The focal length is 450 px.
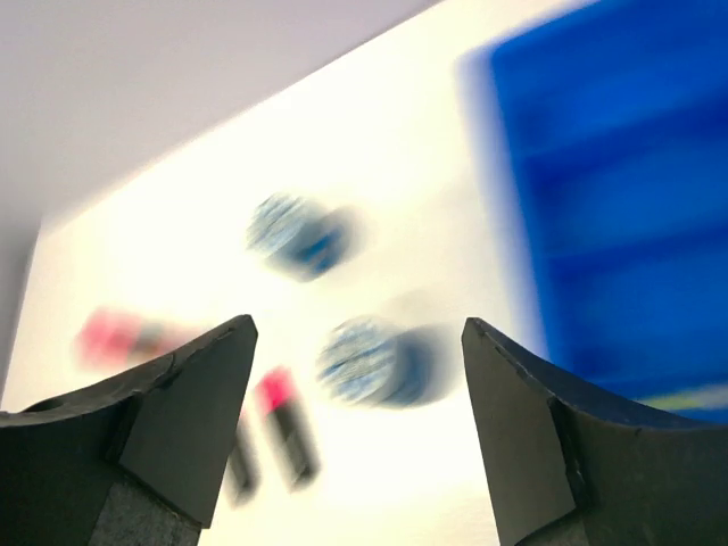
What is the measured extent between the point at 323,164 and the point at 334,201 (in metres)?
0.056

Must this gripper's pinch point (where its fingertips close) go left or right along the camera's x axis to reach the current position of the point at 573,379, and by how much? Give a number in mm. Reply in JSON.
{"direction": "right", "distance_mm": 47}

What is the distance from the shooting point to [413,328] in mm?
394

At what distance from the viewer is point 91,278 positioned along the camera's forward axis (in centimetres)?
67.4

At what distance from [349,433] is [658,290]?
269 millimetres

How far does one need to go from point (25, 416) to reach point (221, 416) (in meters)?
0.057

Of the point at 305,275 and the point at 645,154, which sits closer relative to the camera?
the point at 645,154

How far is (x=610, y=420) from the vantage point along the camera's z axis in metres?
0.066

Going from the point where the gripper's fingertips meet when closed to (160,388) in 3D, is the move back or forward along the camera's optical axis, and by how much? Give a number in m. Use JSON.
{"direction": "back", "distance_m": 0.063}

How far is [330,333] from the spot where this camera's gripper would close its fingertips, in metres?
0.291

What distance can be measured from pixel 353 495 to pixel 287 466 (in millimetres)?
74

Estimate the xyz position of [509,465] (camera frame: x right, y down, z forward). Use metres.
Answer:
(0.030, 0.044, 0.099)

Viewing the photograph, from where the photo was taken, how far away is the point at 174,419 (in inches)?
3.61

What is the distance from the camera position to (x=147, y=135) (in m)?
0.657

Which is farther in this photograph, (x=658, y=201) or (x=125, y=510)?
(x=658, y=201)

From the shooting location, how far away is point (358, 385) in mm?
325

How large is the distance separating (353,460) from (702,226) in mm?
311

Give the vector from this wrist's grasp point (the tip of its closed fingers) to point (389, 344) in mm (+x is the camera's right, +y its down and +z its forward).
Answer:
(17, 35, 174)

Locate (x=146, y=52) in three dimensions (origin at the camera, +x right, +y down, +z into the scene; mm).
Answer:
(-273, -260, 529)

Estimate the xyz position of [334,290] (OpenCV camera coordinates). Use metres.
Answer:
(-0.039, 0.021, 0.447)

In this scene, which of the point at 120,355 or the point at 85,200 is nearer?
the point at 120,355

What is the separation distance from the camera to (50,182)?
73.3 cm

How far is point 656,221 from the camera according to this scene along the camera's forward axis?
323 millimetres

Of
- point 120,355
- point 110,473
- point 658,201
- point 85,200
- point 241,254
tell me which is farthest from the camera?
point 85,200

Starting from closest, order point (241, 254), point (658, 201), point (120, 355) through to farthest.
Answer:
point (658, 201) < point (120, 355) < point (241, 254)

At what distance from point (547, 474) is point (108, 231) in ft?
2.509

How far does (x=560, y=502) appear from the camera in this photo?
72mm
